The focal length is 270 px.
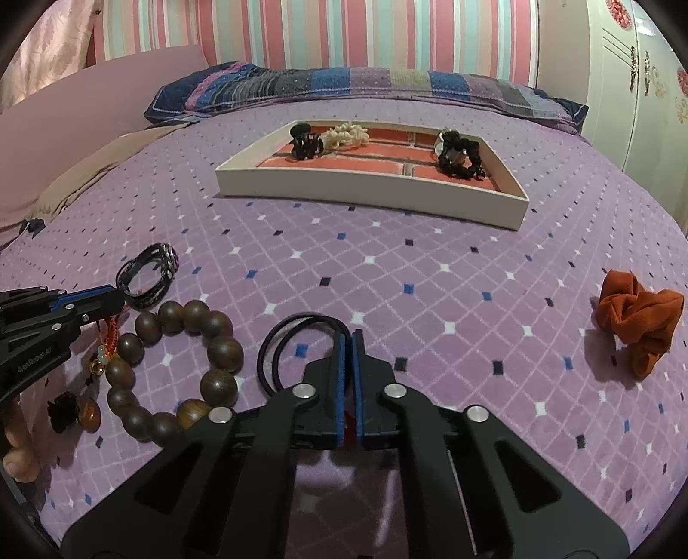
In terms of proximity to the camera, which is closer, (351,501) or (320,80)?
(351,501)

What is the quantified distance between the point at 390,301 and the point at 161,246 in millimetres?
190

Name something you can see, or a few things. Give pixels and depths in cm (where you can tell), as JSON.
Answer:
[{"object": "black hair tie", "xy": [293, 344]}, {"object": "purple bedspread", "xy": [430, 280], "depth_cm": 16.7}, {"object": "red knotted cord", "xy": [110, 333]}, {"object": "orange scrunchie", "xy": [639, 320]}]

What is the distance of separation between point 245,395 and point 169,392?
0.050 metres

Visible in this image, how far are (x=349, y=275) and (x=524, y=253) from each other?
15.1 cm

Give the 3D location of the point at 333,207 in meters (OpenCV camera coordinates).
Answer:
(-0.010, -0.062, 0.244)

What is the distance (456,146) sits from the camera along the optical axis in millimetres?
303

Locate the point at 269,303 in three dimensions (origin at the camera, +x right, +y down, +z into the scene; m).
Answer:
(-0.046, 0.018, 0.159)

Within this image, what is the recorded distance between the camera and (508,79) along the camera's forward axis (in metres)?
1.090

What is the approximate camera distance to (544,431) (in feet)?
0.281

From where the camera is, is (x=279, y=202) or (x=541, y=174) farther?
(x=541, y=174)

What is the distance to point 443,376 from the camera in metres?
0.118

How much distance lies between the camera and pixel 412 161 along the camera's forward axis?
0.334m

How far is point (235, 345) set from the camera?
121mm

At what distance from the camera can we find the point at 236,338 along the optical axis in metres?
0.141

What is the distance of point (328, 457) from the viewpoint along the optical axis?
9.3 centimetres

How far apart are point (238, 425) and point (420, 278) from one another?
13.8 centimetres

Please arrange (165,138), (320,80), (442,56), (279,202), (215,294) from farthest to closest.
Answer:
(442,56), (320,80), (165,138), (279,202), (215,294)
